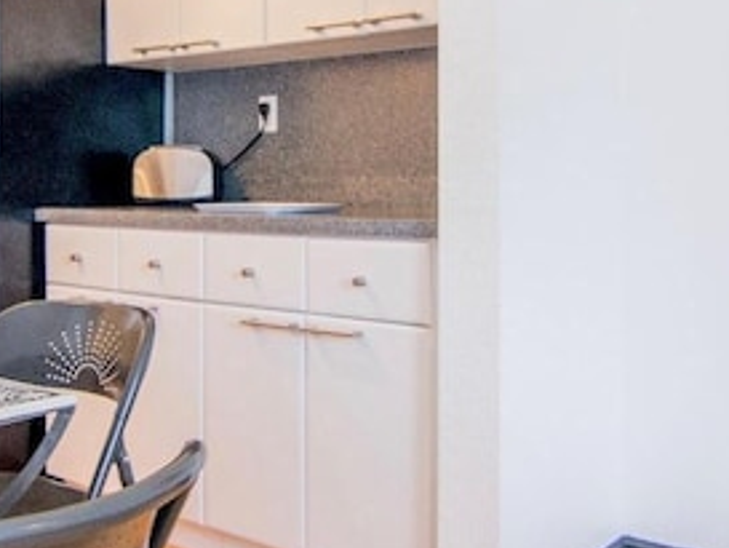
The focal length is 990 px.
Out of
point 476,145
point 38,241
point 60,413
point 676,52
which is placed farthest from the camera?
point 38,241

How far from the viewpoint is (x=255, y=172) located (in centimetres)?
323

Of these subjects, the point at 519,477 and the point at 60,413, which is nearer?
the point at 60,413

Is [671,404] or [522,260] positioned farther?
[671,404]

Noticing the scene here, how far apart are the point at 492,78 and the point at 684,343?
0.90 meters

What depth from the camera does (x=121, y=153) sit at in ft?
10.7

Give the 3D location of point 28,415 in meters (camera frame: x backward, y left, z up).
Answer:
(-1.34, 0.46, -0.19)

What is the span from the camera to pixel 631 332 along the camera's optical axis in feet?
8.40

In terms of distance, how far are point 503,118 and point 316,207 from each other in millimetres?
830

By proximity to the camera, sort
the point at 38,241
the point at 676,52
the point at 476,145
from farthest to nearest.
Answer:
the point at 38,241, the point at 676,52, the point at 476,145

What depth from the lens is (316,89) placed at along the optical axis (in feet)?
10.1

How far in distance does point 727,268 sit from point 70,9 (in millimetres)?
2091

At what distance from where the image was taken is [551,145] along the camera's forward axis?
7.21ft

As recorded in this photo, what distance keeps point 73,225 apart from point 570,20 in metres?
1.55

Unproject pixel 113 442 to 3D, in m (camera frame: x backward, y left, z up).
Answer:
(-1.56, 0.40, -0.26)

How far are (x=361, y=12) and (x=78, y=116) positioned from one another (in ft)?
3.62

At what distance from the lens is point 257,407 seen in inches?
97.1

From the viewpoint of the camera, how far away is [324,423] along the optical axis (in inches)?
92.6

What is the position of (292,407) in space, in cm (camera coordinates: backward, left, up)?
(-240, 18, -32)

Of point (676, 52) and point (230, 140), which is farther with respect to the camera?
point (230, 140)

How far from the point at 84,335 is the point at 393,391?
733mm

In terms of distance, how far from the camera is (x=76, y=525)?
31.2 inches

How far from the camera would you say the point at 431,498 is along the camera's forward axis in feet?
7.24
